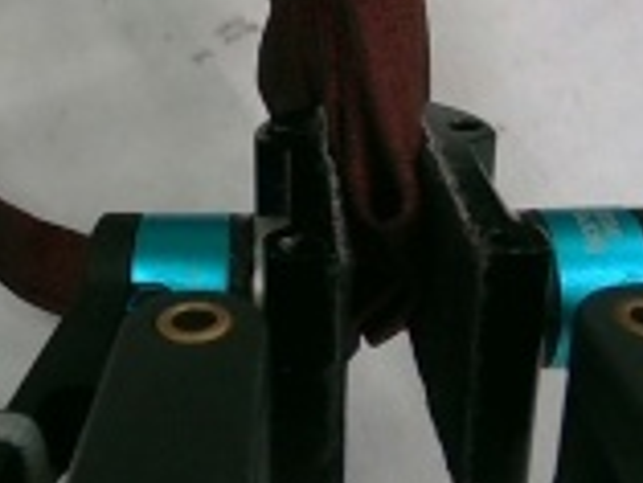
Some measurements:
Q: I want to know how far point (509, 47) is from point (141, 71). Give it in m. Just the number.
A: 0.075
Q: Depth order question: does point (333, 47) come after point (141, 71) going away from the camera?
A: No.
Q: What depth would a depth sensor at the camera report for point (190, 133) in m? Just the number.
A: 0.170
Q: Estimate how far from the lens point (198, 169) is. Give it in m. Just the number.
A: 0.167
